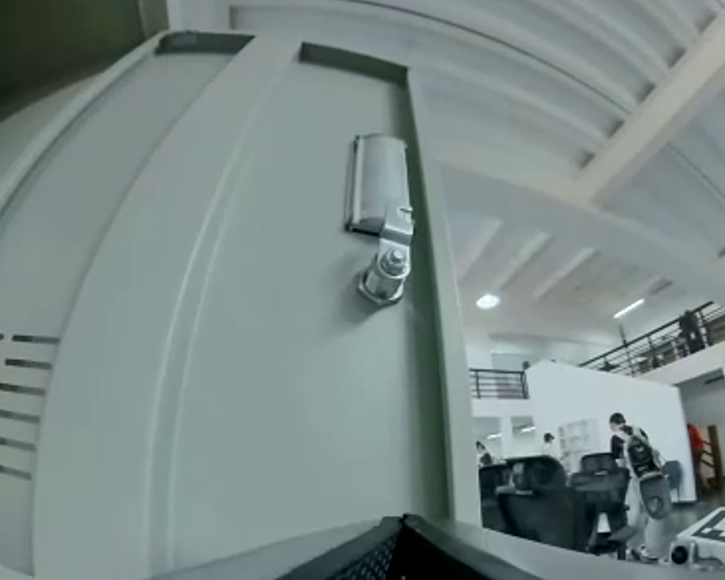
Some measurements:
How far from the camera would you say the surface at x=481, y=102 is? Answer in m. A rough figure will do. Format: JSON
Answer: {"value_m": 1.3}
How far from the camera would you say the surface at x=582, y=503 is? Answer in m. A rough figure will do. Format: JSON
Answer: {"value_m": 0.8}
How far from the camera would you say the surface at x=517, y=183 is? Answer in m. A rough figure will do. Format: JSON
Answer: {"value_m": 1.4}
How far from the camera would you say the surface at x=459, y=142 is? Answer in m. A rough figure will do. Format: JSON
Answer: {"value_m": 1.5}
